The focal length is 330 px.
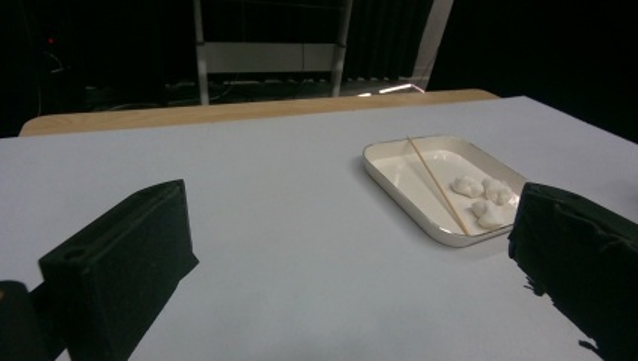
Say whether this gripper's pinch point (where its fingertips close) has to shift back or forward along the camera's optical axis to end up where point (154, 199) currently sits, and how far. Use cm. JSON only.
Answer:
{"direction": "back", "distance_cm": 3.9}

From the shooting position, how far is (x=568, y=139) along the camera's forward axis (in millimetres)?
484

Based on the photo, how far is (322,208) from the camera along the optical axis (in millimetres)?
291

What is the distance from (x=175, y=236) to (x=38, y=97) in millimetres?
1463

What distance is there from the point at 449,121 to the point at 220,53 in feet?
4.821

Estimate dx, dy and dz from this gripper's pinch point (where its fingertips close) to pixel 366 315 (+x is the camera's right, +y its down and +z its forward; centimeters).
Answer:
(2.1, 7.9, 9.5)

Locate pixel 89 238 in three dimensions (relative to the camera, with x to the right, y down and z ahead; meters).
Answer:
(-0.043, 0.011, 0.060)

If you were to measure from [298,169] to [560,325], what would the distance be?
9.67 inches

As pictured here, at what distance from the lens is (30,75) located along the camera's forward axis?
3.641 feet

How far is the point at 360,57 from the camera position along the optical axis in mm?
2394

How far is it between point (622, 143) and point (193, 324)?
0.629m

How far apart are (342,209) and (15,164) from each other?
29.4cm

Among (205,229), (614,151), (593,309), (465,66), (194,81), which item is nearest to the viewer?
(593,309)

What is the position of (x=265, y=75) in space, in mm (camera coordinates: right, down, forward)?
(-350, -688, 2137)

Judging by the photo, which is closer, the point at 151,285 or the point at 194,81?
the point at 151,285

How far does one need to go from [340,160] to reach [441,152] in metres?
0.132

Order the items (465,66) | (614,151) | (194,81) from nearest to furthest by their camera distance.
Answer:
(614,151) → (465,66) → (194,81)

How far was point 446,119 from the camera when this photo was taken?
1.617ft

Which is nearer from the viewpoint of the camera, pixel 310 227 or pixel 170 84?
pixel 310 227

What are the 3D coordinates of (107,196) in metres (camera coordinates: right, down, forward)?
(-0.176, 0.013, 0.270)

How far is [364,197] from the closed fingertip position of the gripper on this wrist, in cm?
20.0

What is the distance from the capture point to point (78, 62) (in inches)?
63.53

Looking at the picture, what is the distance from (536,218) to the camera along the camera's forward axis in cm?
7.6

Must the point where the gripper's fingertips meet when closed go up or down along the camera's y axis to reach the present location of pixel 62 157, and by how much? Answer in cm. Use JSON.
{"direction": "up", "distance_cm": 3.0}

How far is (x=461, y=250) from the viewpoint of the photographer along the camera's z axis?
0.267m

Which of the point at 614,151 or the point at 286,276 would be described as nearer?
the point at 286,276

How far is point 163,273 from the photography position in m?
0.075
